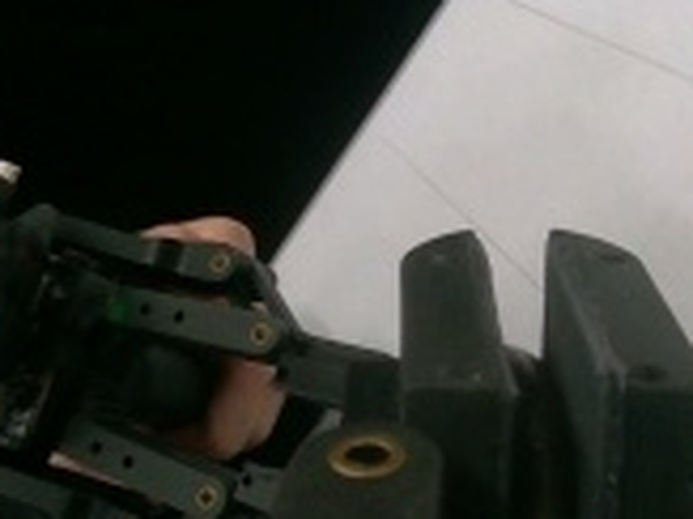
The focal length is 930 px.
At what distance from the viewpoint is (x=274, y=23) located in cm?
110.8

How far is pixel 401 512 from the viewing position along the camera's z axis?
0.065m

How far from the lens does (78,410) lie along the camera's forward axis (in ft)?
0.765

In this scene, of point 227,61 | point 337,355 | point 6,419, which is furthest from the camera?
point 227,61

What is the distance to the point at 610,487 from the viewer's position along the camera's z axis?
76mm

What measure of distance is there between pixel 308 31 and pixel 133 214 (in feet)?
1.023

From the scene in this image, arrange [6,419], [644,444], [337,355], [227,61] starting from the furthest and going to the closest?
[227,61]
[6,419]
[337,355]
[644,444]

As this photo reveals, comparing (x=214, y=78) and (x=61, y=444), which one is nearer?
(x=61, y=444)

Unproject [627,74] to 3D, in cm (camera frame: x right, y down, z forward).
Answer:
(10.9, -7.2, 35.0)

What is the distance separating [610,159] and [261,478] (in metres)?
0.198

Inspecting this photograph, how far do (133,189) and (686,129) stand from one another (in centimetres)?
92.9

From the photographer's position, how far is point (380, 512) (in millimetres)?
65

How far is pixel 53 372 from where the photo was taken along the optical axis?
227mm

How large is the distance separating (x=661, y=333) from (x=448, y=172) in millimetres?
354

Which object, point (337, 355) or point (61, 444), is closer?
point (337, 355)

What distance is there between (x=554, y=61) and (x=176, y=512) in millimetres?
265

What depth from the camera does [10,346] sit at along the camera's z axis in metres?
0.228

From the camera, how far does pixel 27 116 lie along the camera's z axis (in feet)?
3.577

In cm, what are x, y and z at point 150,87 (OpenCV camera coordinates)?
(-22.5, -20.1, 110.7)

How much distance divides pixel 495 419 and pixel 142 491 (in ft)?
0.516

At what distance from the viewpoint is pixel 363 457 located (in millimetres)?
73

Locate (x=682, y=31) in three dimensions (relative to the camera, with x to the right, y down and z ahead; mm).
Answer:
(125, -84, 333)

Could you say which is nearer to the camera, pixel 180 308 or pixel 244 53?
pixel 180 308
